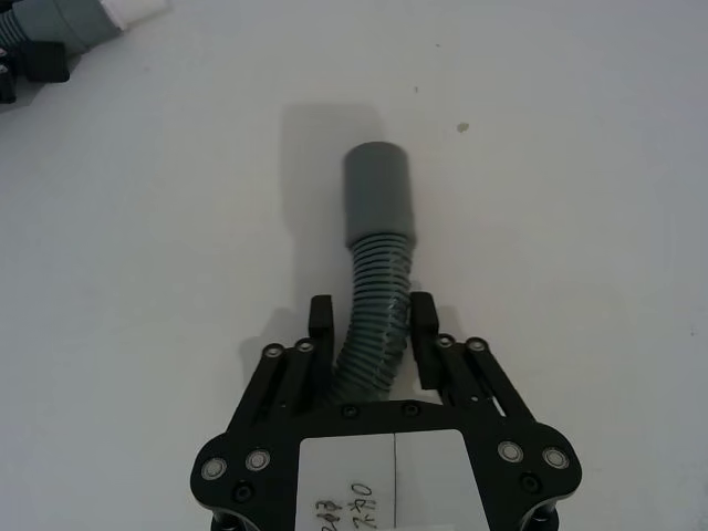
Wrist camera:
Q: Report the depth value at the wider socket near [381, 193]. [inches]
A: 6.7 in
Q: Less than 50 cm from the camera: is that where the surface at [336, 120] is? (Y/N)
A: Y
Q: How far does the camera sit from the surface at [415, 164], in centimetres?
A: 18.0 cm
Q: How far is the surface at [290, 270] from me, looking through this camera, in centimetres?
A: 17.2 cm
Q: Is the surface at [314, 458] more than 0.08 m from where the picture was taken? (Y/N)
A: Y
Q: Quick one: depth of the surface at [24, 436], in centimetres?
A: 16.2 cm
